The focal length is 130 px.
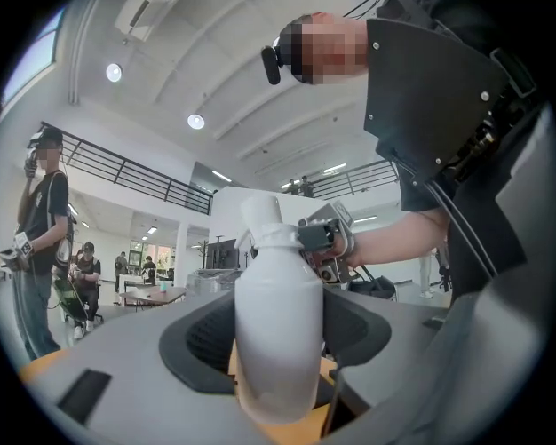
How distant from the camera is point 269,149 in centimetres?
736.6

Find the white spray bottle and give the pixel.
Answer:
(279, 326)

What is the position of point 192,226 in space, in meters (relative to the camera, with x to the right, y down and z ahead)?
(-3.674, 0.160, 5.154)

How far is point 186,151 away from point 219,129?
78.80 inches

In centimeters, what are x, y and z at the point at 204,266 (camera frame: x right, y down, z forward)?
(-257.7, 157.7, 424.3)

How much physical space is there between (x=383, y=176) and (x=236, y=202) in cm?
618.6

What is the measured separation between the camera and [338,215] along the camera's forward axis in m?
0.258

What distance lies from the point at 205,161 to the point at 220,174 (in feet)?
3.749

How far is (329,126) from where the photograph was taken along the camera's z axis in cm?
587.0

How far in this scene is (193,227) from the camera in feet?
17.504

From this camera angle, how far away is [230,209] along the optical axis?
5.079 m

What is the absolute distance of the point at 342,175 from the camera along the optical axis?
5.619 meters

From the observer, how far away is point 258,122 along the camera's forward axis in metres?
5.688

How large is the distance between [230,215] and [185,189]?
262.4 centimetres

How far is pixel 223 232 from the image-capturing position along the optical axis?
4.928 metres

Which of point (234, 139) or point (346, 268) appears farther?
point (234, 139)
